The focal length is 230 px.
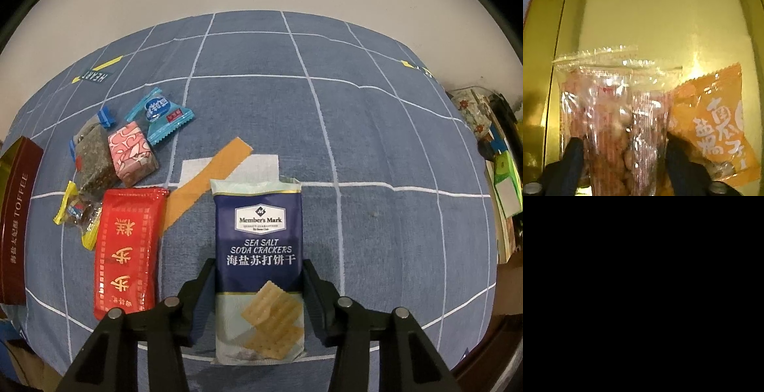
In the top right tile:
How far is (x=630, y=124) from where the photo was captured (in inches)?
4.58

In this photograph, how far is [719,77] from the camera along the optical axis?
132 millimetres

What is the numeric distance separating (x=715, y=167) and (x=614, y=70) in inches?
3.10

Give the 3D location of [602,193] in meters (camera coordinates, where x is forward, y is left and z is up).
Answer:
(0.115, 0.021, -0.052)

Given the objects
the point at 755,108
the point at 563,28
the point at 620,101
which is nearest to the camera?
the point at 620,101

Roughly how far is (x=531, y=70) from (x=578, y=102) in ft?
0.138

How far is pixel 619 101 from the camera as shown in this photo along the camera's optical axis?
0.120 meters

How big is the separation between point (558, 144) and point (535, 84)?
47 mm

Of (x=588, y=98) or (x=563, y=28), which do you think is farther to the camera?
(x=563, y=28)

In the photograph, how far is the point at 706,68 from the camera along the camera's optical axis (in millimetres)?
162

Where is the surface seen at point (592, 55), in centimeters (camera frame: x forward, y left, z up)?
(14.7, 3.3, 2.8)

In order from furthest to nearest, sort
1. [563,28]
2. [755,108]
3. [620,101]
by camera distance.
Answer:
[563,28], [755,108], [620,101]

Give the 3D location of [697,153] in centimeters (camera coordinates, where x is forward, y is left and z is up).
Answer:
(12.2, -3.0, -3.0)

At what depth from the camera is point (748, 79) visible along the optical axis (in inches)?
6.16

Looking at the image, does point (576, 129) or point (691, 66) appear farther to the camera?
point (691, 66)

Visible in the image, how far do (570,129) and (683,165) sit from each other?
0.068 metres

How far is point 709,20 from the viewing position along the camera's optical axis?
0.560 feet

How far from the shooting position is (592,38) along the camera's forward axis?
17.5 centimetres

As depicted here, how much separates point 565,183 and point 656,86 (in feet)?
0.225

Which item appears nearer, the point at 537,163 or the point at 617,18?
the point at 537,163

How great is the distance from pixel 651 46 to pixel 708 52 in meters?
0.043

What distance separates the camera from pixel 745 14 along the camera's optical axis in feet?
0.554

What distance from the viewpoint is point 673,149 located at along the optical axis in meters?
0.108
